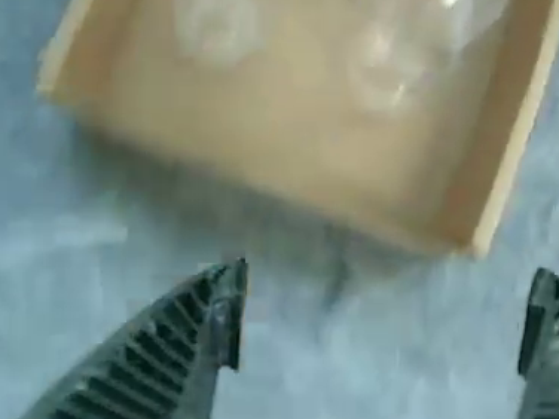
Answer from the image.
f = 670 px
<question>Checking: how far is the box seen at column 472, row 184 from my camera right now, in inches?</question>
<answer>9.1 inches</answer>
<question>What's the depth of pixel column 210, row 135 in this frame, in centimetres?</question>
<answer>25.0 centimetres</answer>
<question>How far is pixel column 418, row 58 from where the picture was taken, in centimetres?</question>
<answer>25.6 centimetres</answer>
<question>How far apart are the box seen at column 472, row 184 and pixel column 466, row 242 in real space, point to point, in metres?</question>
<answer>0.028 metres</answer>
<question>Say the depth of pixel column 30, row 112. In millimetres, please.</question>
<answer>250 millimetres</answer>
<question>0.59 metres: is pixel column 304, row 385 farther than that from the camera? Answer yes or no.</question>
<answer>no</answer>
